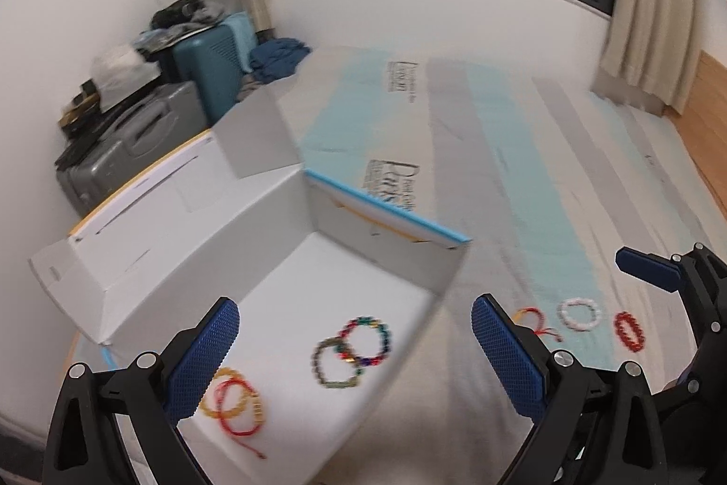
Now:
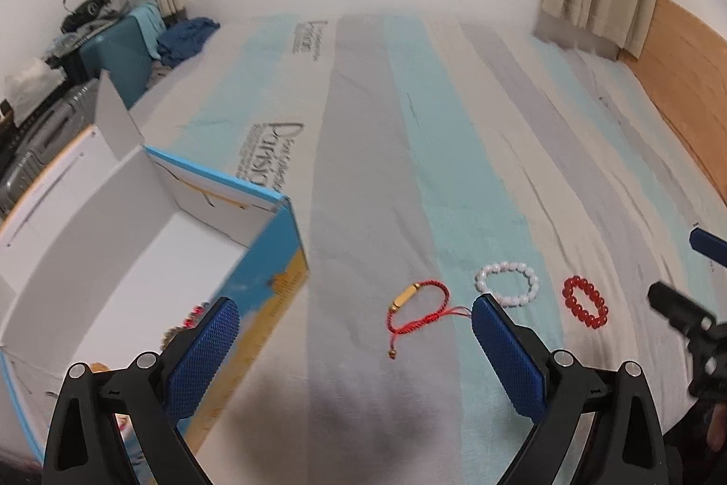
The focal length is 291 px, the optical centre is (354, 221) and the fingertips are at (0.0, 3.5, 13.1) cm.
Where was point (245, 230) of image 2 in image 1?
[403, 260]
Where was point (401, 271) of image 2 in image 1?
[510, 299]
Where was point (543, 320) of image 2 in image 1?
[602, 343]
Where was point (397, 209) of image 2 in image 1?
[502, 249]
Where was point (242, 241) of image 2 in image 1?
[395, 269]
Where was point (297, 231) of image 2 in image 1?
[456, 266]
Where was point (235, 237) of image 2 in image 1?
[386, 264]
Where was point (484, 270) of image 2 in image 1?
[565, 303]
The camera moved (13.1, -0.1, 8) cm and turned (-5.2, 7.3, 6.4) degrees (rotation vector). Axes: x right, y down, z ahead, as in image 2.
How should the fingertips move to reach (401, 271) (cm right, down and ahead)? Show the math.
In image 1: (510, 299)
Lens distortion: too large to triangulate
Depth by eye ≈ 31.1 cm
Right of the camera ≈ 5.2 cm
Down from the camera ≈ 5.4 cm
From the fingertips = (right, down, depth) − fingertips = (5.2, 5.4, 31.1) − (0.0, 3.5, 13.1) = (5.2, 1.9, 18.0) cm
Between the fingers? no
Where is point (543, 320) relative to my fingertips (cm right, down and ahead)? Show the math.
In image 1: (602, 343)
Lens distortion: too large to triangulate
Depth by eye ≈ 26.6 cm
Right of the camera ≈ 21.6 cm
Down from the camera ≈ 11.3 cm
From the fingertips = (right, down, depth) − fingertips = (21.6, 11.3, 26.6) − (0.0, 3.5, 13.1) = (21.6, 7.8, 13.5) cm
Between the fingers? no
